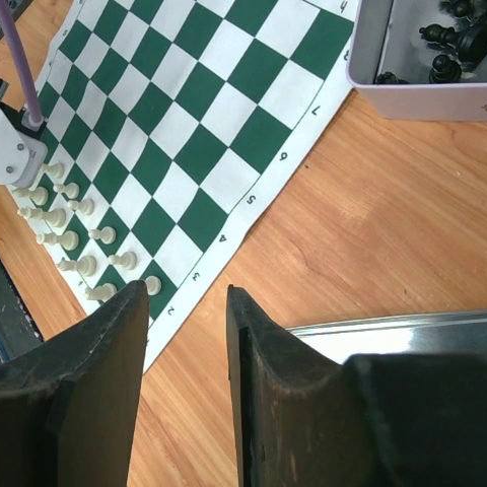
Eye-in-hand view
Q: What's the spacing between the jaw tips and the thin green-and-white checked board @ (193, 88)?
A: about 25 cm
